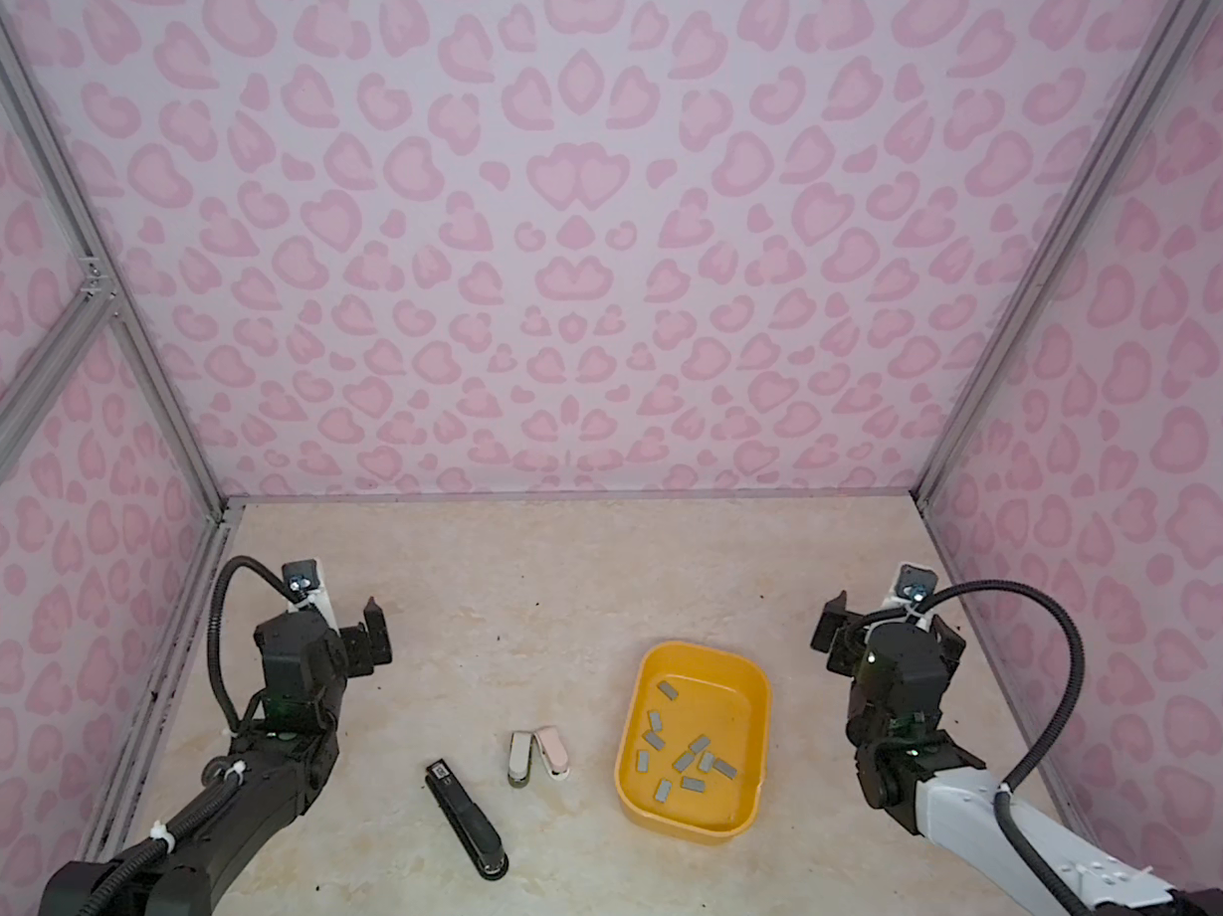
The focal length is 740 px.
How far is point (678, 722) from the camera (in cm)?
96.8
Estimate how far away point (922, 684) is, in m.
0.633
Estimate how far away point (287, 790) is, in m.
0.607
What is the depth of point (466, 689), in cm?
101.0
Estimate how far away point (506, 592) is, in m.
1.111
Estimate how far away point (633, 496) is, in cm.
123.1
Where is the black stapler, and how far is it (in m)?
(477, 832), 0.848 m
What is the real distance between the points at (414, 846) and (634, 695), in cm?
31.8
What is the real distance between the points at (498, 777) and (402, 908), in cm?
18.4
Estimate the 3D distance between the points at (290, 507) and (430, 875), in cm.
65.4
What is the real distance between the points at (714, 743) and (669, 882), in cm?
18.6
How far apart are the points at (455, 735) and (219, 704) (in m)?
0.370
